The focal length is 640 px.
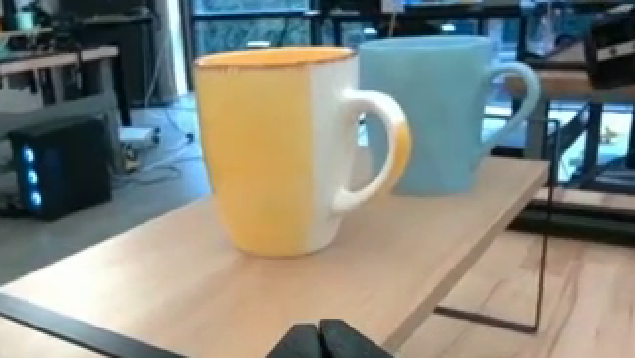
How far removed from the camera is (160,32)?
5678 mm

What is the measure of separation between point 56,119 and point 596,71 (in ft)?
11.464

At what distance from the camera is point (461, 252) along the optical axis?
1.136 ft

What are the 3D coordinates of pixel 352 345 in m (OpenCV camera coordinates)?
(0.005, 0.025, 0.094)

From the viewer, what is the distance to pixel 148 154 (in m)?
4.759

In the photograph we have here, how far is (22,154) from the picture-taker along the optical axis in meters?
3.371

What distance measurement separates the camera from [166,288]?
310 millimetres

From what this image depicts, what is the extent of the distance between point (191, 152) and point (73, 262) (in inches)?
179.07

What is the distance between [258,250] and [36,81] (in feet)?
12.781

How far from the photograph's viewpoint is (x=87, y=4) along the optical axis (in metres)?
4.725

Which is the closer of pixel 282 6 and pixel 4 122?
pixel 4 122

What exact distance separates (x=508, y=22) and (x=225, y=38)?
2.539 metres

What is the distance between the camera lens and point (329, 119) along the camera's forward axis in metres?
0.319

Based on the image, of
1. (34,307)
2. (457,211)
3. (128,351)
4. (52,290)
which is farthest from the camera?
(457,211)

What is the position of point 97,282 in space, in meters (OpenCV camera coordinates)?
(-0.114, 0.053, 0.317)

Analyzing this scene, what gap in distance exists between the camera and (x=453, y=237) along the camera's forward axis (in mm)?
368

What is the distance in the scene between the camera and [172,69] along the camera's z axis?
6024 millimetres

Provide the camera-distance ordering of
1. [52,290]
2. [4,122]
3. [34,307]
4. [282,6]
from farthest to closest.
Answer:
[282,6], [4,122], [52,290], [34,307]

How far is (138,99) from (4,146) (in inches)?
76.16

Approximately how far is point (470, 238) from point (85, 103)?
3832 millimetres

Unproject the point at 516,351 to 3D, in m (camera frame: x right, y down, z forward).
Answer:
(0.161, 0.142, 0.527)

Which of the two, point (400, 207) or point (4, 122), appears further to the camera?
point (4, 122)

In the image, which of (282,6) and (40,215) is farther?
(282,6)
